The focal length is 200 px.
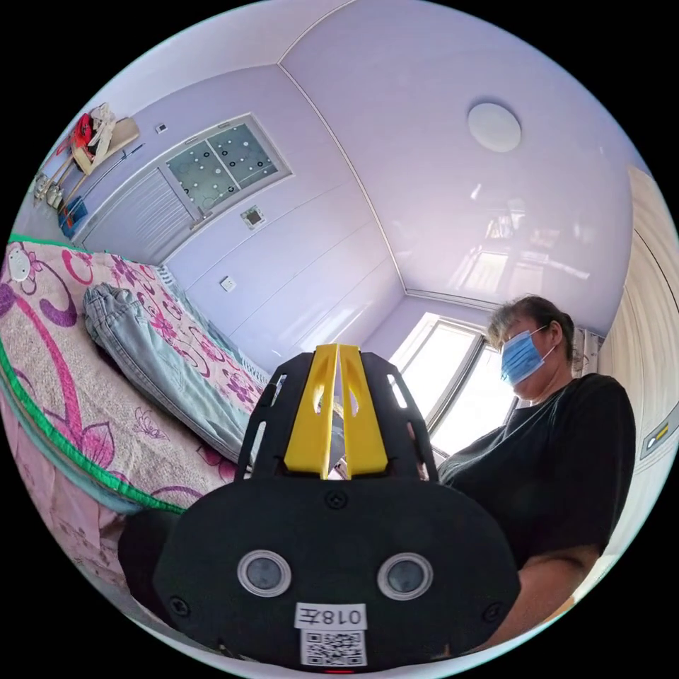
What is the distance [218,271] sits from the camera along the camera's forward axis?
1.476 m

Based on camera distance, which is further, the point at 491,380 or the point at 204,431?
the point at 491,380

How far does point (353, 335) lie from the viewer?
8.716ft

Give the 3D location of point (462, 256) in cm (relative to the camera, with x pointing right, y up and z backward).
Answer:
(138.6, 102.0, -189.8)

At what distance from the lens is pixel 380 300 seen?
2779 millimetres

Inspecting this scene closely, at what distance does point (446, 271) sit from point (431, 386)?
1.449 meters

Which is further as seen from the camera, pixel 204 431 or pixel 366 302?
pixel 366 302

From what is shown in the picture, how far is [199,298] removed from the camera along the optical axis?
1431 mm

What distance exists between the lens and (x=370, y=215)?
7.430 feet

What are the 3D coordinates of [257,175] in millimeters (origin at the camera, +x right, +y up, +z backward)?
(-805, 1606, -1364)

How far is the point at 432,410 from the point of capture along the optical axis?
1.896 meters

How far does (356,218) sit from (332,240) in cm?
47.7

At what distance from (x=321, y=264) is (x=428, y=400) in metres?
1.900

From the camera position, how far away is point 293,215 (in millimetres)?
1710

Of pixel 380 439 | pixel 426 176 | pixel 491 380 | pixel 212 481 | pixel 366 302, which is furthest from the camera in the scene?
pixel 366 302

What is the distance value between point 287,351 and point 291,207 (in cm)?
151.1

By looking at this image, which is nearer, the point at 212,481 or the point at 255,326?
the point at 212,481

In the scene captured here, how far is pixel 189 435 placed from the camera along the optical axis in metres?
0.276

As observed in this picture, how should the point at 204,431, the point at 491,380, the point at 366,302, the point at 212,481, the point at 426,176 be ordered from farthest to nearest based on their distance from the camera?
the point at 366,302
the point at 491,380
the point at 426,176
the point at 204,431
the point at 212,481

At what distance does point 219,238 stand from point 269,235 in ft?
1.534

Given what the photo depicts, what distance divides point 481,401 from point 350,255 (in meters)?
2.241

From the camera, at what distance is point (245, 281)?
5.418ft

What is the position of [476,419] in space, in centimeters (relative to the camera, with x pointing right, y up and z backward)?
(138.7, -76.5, -169.1)
